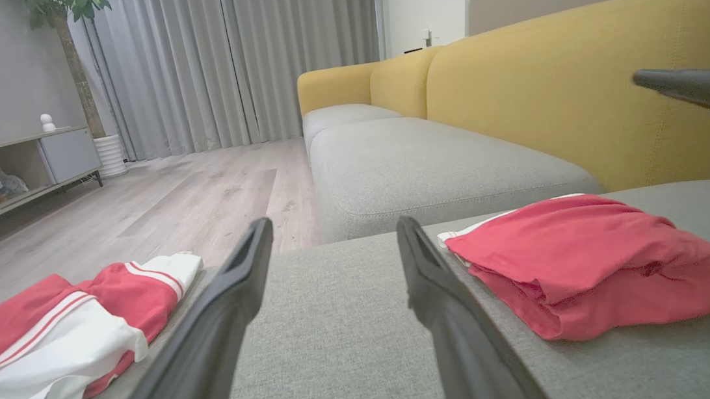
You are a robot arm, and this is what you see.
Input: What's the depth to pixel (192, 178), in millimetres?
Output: Estimated at 2327 millimetres.
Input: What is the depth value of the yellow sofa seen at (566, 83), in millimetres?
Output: It's 767 millimetres away.
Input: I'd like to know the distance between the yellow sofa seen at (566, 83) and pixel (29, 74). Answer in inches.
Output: I'd say 132.0 inches.
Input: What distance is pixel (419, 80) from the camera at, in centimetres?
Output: Close to 164.6 centimetres.
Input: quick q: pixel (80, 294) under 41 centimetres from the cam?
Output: yes
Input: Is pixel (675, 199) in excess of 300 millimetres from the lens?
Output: yes
